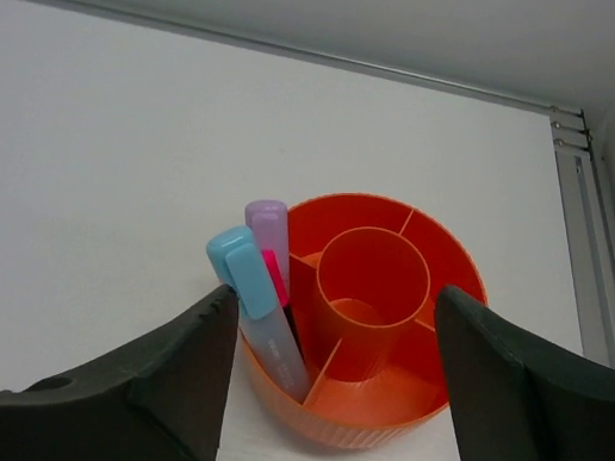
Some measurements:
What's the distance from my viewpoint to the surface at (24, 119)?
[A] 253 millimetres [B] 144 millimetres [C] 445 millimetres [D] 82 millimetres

[C] 445 millimetres

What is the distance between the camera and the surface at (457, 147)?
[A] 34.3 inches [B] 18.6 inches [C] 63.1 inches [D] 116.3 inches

[B] 18.6 inches

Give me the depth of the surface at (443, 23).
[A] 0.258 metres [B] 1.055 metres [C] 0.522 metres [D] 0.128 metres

[C] 0.522 metres

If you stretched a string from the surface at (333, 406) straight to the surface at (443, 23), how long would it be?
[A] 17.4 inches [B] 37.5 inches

[A] 17.4 inches

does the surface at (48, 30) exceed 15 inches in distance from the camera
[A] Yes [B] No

[A] Yes

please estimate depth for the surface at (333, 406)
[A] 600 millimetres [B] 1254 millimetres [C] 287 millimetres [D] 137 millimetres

[C] 287 millimetres

